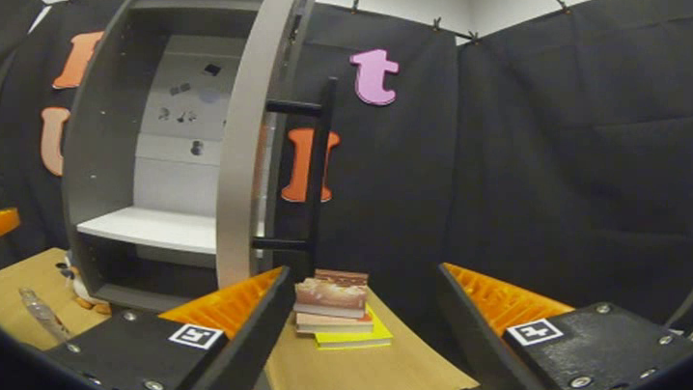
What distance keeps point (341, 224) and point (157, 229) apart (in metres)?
0.631

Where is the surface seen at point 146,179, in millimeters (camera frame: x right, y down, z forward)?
(-557, -29, 727)

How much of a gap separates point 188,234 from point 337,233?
0.573 metres

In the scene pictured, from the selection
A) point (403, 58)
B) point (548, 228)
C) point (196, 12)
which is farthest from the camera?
point (403, 58)

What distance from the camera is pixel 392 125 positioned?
108.7 cm

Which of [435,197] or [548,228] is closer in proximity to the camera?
[548,228]

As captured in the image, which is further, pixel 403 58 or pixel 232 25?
pixel 403 58

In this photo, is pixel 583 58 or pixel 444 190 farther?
pixel 444 190

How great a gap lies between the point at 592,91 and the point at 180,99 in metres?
1.195

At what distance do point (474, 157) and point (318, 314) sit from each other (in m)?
0.838

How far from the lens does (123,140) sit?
61.2cm

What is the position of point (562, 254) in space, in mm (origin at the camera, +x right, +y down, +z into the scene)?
(626, 225, 735)

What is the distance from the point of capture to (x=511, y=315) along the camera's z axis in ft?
0.286

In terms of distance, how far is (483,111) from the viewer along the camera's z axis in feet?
3.463

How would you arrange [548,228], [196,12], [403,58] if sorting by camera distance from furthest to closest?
1. [403,58]
2. [548,228]
3. [196,12]

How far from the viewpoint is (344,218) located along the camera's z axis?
3.526 ft

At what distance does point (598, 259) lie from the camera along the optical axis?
2.023ft

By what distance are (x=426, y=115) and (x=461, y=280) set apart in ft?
3.563

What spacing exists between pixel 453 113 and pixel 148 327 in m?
1.230

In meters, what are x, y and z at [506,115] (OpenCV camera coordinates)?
(0.577, -0.310, 0.965)

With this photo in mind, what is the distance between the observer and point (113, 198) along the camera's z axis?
23.66 inches

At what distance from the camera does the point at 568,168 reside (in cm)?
73.6

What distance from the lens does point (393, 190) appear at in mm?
1099
